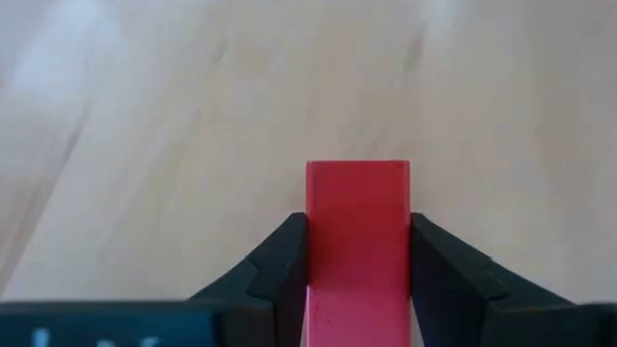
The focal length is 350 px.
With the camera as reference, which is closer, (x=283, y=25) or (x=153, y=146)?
(x=153, y=146)

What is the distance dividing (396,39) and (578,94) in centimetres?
8.0

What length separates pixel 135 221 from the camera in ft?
0.429

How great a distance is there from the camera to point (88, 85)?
0.163m

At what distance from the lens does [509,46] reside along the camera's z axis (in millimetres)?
155

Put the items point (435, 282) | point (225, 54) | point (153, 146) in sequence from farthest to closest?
point (225, 54) > point (153, 146) > point (435, 282)

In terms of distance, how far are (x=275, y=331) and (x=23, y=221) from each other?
0.407ft

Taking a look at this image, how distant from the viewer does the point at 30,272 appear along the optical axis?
12.5 centimetres

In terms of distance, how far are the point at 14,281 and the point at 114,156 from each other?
5.5 centimetres

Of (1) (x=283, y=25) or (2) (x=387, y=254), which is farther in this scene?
(1) (x=283, y=25)

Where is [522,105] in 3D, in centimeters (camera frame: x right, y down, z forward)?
(8.8, -2.8, 14.0)

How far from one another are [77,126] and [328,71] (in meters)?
0.111

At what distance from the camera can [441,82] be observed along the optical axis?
149mm

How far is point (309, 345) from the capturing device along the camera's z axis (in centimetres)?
9.2

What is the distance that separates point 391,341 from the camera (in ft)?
0.296

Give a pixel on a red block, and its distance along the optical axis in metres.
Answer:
(357, 245), 0.093 metres

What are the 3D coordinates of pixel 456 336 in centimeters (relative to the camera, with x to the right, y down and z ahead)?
(3.0, 3.3, 6.9)

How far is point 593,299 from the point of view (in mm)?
106
